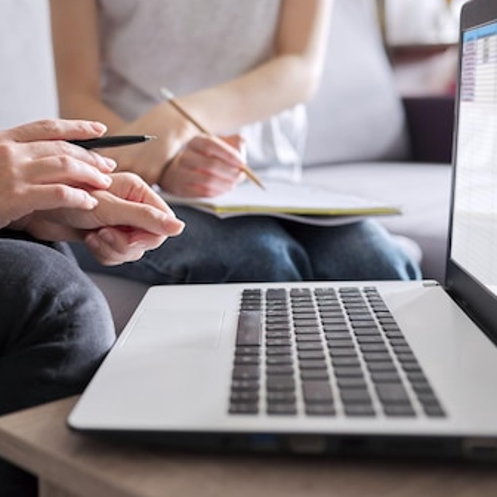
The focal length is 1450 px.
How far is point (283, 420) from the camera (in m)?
0.941
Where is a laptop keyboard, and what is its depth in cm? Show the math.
Pixel: (326, 357)
Edge pixels: (237, 339), (429, 383)
Apparent span = √((429 - 237)² + (383 - 339)²) = 197 px
True span ≈ 13.8 cm
Distance from the camera = focal length · true span / apparent span = 1450 · 13.8 / 197 = 101.6 cm
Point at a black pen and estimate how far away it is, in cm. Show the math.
Pixel: (111, 141)
Edge pixels: (70, 142), (156, 138)
Apparent span = √((156 - 70)² + (142 - 138)²) = 86 px
True span ≈ 7.1 cm
Distance from the camera = focal length · true span / apparent span = 1450 · 7.1 / 86 = 119.7 cm
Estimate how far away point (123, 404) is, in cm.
97.5
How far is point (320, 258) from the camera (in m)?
1.521
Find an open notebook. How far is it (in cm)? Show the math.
Pixel: (292, 201)
Edge pixels: (164, 195), (401, 210)
Apparent span = √((401 - 164)² + (210 - 195)²) = 237 px
True span ≈ 24.4 cm
Distance from the camera = focal length · true span / apparent span = 1450 · 24.4 / 237 = 149.3 cm
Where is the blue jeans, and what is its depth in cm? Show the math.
Pixel: (264, 253)
Edge pixels: (77, 253), (406, 253)
Apparent span = 406 - 77 = 329 px
True span ≈ 33.8 cm
Distance from the camera = focal length · true span / apparent span = 1450 · 33.8 / 329 = 149.0 cm
